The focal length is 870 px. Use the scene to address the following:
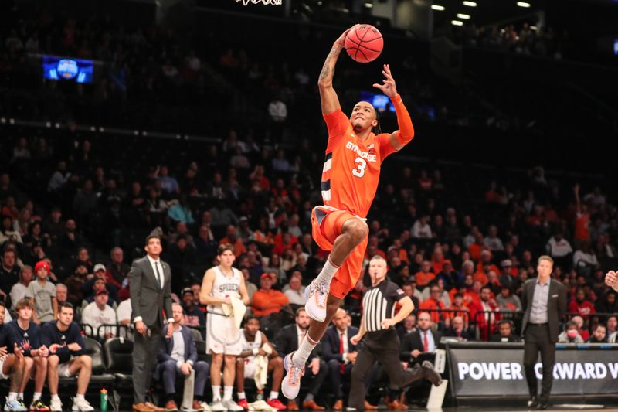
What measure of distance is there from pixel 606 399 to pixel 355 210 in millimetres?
9149

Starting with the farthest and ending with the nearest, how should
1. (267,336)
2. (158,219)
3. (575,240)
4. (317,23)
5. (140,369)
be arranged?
1. (317,23)
2. (575,240)
3. (158,219)
4. (267,336)
5. (140,369)

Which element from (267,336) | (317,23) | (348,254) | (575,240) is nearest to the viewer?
(348,254)

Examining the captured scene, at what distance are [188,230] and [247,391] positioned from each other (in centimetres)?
507

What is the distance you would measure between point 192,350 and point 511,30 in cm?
2327

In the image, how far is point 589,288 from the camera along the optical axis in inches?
731

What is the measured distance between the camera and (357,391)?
1245cm

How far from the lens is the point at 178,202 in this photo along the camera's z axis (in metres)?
18.3

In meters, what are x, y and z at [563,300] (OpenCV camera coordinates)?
(3.98, 1.47, 13.59)

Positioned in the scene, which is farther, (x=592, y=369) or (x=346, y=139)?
(x=592, y=369)

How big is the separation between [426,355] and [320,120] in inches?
439

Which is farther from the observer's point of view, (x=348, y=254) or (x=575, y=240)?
(x=575, y=240)

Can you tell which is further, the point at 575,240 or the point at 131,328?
the point at 575,240

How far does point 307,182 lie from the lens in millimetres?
21203

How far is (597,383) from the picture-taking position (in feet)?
49.6

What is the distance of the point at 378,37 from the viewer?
7949mm

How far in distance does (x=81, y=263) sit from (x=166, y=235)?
274cm

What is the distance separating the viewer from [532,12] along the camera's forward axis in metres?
34.0

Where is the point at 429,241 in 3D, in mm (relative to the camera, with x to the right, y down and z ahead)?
(2859, 840, 20547)

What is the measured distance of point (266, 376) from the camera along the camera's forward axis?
12961mm

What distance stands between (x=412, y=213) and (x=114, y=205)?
24.6ft

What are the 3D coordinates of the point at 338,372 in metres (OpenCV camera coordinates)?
(0.46, 2.59, 13.53)

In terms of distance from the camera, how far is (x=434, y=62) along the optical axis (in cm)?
3159
